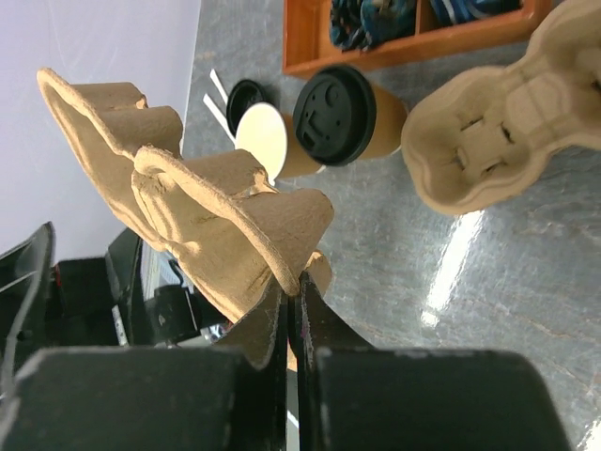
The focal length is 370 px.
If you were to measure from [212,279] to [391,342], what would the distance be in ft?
0.95

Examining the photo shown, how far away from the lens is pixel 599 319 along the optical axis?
0.28m

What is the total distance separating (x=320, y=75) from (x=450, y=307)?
25.4 cm

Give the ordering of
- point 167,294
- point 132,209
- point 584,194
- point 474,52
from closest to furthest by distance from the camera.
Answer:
point 132,209 → point 584,194 → point 474,52 → point 167,294

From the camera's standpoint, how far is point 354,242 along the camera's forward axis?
0.44m

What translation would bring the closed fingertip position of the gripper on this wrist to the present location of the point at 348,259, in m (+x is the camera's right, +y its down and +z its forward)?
(0.063, 0.020, 0.302)

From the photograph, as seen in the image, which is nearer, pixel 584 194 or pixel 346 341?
pixel 346 341

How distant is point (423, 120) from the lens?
31.9cm

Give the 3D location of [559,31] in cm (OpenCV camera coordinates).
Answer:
(17.8, -13.3, 24.8)

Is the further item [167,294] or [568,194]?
[167,294]

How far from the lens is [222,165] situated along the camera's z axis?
0.499ft

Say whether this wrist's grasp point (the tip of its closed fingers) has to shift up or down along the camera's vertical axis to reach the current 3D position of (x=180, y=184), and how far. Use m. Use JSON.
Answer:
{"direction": "up", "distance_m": 0.036}

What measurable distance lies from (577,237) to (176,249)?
0.30 m

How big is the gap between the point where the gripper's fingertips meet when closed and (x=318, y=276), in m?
0.02

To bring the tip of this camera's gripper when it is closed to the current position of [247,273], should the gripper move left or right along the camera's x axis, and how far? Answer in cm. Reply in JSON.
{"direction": "left", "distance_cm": 2.5}

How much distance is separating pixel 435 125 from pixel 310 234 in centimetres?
23.6

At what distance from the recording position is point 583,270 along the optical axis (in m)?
0.29

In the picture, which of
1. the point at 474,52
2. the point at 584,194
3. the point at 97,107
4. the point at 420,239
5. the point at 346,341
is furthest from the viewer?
the point at 420,239

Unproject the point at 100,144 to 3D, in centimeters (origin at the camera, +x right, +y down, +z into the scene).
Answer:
(-12.7, -5.3, 23.4)

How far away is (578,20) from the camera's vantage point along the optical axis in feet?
0.79

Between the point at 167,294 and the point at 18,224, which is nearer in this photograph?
the point at 167,294

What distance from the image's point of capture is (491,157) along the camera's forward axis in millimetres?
317

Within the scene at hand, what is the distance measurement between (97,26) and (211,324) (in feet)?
1.75

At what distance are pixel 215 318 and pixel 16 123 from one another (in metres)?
0.45

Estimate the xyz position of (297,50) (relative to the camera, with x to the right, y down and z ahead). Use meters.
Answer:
(-0.002, -0.211, 0.438)

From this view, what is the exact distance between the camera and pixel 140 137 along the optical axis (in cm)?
17.4

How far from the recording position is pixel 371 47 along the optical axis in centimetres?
34.3
